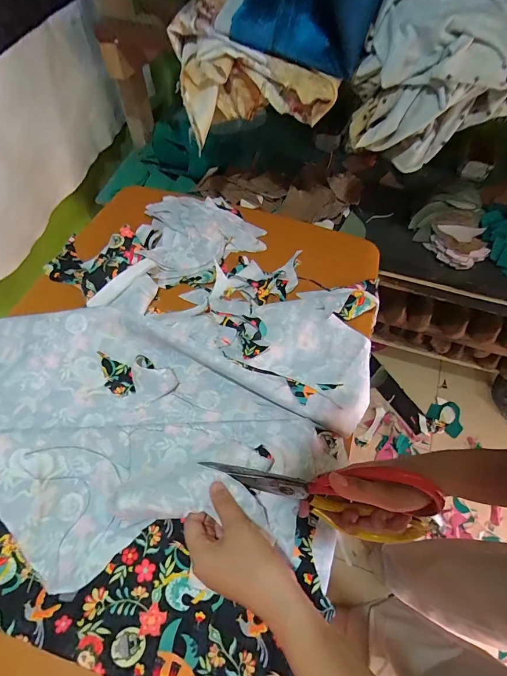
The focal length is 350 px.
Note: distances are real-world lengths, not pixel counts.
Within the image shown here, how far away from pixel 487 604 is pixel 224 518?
605 mm

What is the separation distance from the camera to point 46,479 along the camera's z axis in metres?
0.363

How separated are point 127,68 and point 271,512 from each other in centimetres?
78.5

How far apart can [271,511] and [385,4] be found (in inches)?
25.49

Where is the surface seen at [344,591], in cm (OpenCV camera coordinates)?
(24.6, 68.4, 88.6)

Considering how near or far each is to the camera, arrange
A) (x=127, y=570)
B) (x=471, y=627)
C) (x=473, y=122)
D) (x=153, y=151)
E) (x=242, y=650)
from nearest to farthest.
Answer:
(x=242, y=650)
(x=127, y=570)
(x=473, y=122)
(x=471, y=627)
(x=153, y=151)

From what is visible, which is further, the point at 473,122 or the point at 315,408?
the point at 473,122

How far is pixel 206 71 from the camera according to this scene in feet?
1.723

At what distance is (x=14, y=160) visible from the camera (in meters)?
0.618

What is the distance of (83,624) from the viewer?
0.290 m

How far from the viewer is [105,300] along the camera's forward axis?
0.484 metres

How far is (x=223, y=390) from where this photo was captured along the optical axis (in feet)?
1.397

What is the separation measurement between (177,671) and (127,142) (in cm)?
100.2

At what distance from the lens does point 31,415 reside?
0.401 metres

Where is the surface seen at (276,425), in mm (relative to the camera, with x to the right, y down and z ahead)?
(26, 101, 388)

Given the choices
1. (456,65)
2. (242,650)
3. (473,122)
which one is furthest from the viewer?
(473,122)

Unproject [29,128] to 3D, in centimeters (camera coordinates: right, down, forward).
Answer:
(-39.3, -36.5, 63.5)

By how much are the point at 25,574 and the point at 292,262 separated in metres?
0.498

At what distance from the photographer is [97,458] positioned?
0.374 m

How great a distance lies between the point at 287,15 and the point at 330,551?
663mm

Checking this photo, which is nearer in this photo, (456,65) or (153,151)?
(456,65)

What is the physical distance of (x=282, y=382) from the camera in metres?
0.422

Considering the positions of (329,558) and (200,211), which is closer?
(329,558)
